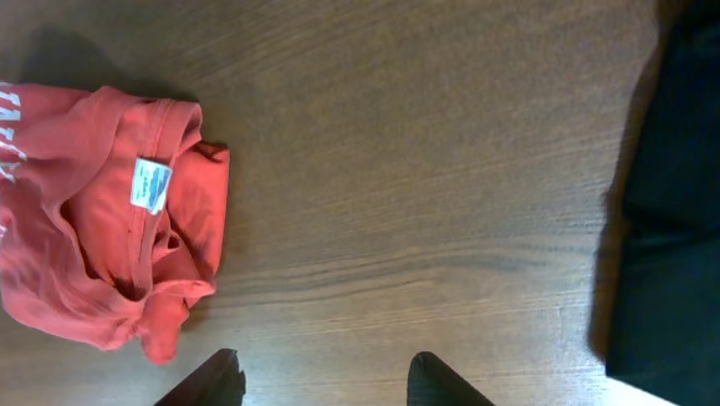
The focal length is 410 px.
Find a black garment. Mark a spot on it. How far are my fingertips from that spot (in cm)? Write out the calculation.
Where the fingertips would meet: at (322, 371), depth ~ 9.5 cm
Black garment: at (665, 354), depth ~ 21.7 cm
Ahead = object depth - fingertip depth = 21.7 - 9.5 = 12.2 cm
Right of the fingertips ~ 18.6 cm
Down from the fingertips ~ 3.6 cm
Straight-line distance = sqrt(ahead**2 + right**2 + down**2) = sqrt(12.2**2 + 18.6**2 + 3.6**2) = 22.5 cm
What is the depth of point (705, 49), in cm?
18.9
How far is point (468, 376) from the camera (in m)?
0.28
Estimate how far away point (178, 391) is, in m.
0.07
